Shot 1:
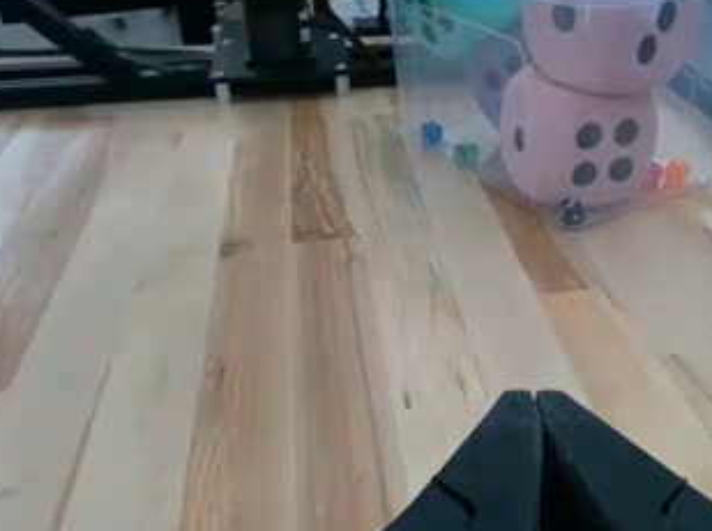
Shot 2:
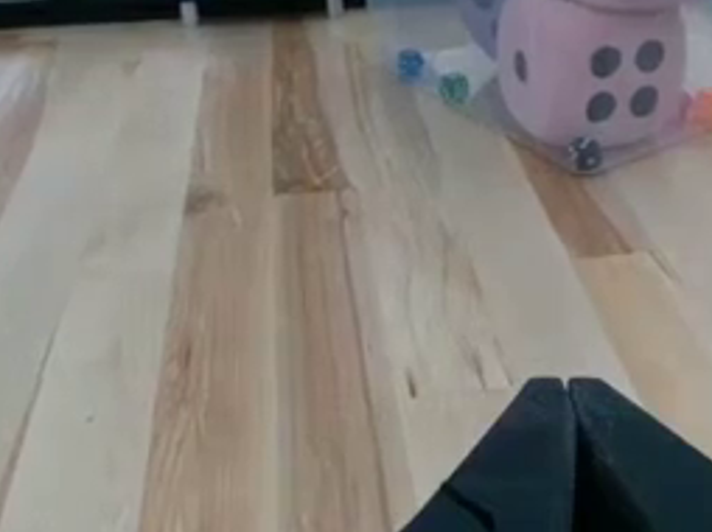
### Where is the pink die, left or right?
right

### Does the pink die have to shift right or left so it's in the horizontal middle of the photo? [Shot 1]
left

